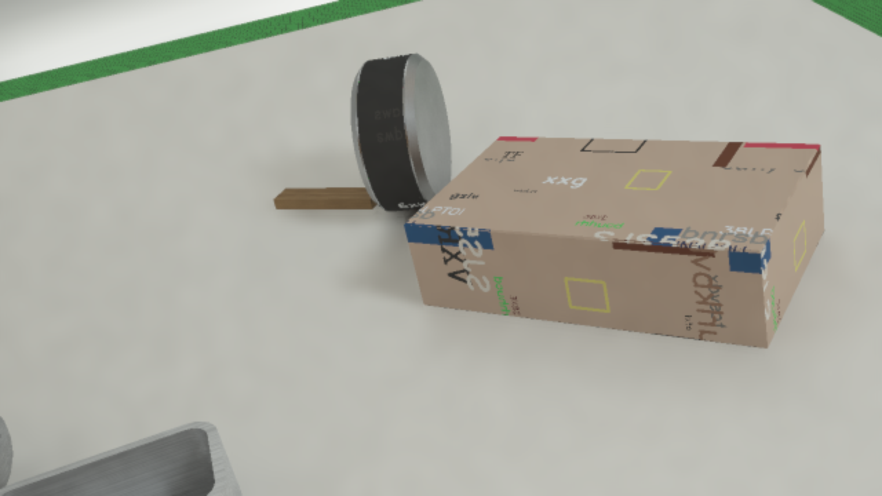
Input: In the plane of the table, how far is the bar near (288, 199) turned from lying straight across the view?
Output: 24°
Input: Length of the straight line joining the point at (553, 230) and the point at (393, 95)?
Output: 14.5 centimetres
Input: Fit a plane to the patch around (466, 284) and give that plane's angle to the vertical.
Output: 0°
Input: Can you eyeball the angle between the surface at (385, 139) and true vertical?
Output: 19°
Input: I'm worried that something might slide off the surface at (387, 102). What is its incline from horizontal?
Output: 45°
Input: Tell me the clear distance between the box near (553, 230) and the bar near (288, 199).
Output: 8.8 centimetres
